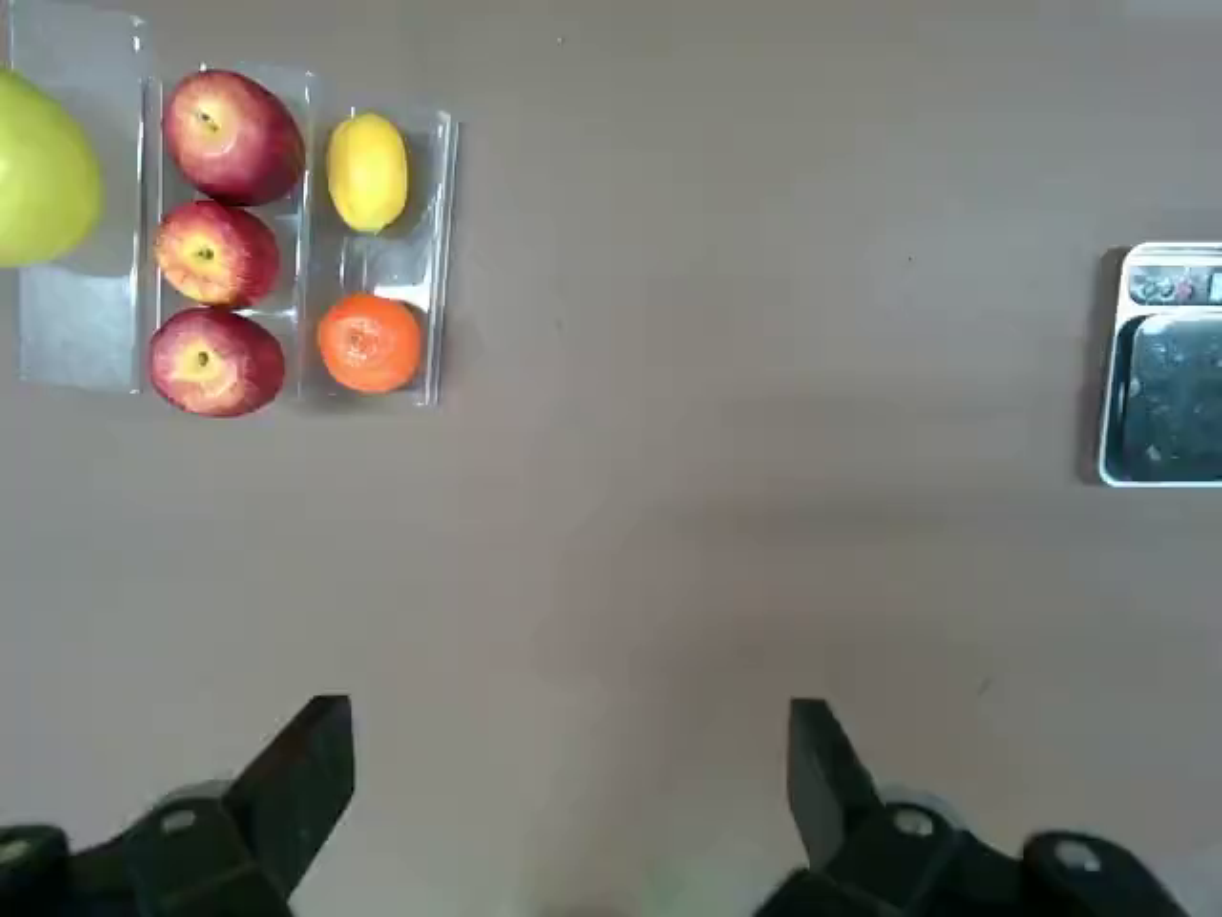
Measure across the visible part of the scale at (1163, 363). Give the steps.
Real size ≈ 20.4 cm
Edge pixels: (1159, 243), (1159, 486)
Apparent size = 486 - 243 = 243 px
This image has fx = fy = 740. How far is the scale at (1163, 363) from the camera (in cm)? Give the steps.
Distance = focal length × real size / apparent size = 740 × 20.4 / 243 = 62.1 cm
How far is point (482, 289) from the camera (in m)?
0.620
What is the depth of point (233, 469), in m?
0.644
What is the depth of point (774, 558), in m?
0.663
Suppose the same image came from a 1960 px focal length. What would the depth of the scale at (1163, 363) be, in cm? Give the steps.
Distance = focal length × real size / apparent size = 1960 × 20.4 / 243 = 164.5 cm
